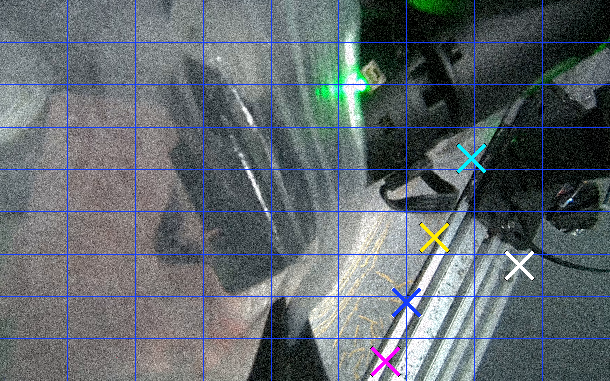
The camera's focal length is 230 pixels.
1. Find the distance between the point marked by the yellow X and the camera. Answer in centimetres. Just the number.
25.5
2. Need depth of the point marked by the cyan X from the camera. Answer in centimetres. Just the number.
27.7
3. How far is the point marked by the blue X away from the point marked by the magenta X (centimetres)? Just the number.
5.5
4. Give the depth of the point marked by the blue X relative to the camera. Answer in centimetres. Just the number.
24.2
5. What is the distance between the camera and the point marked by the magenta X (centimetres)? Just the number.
22.9
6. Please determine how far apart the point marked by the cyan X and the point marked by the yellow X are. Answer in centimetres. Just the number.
9.9
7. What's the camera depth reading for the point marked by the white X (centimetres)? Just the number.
26.5
